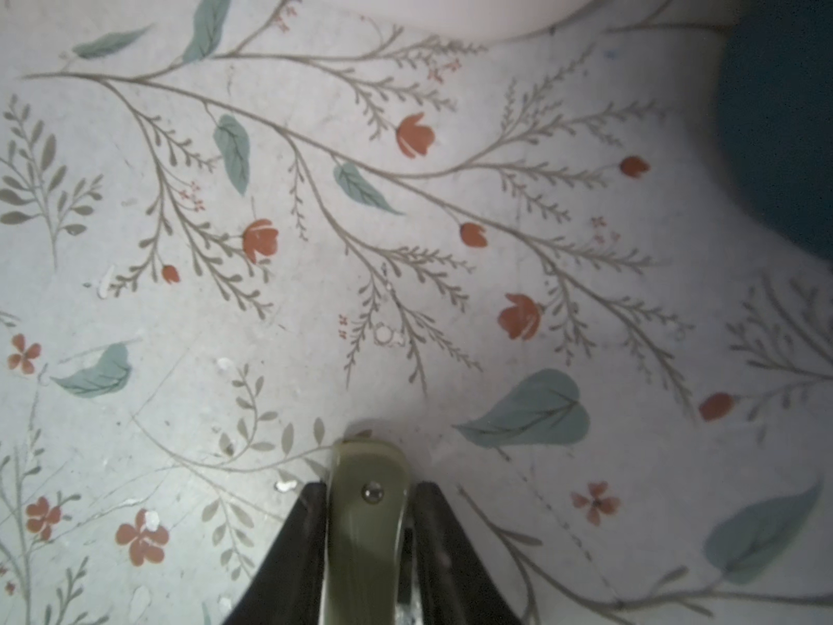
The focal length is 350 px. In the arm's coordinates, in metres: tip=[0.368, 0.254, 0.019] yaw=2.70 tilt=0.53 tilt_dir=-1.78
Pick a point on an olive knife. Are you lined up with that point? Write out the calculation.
Olive knife: pixel (369, 471)
Where the gripper would land: (371, 506)
Gap right in the picture: about 0.001 m
Gap up in the picture: about 0.010 m
Picture right, in the arm's axes = (cos(yaw), sin(yaw)) = (cos(2.70), sin(2.70)) = (-0.904, 0.427)
Picture up, in the arm's axes = (-sin(yaw), cos(yaw)) = (-0.427, -0.904)
Move = gap right * picture right + gap up * picture up = 0.001 * (-0.904, 0.427) + 0.010 * (-0.427, -0.904) = (-0.005, -0.009) m
Goal = tip + move = (0.368, 0.254) + (-0.005, -0.009) = (0.363, 0.245) m
Distance to move = sqrt((-0.005)^2 + (-0.009)^2) = 0.010 m
Lined up (within 0.02 m)? 0.010 < 0.02, so yes
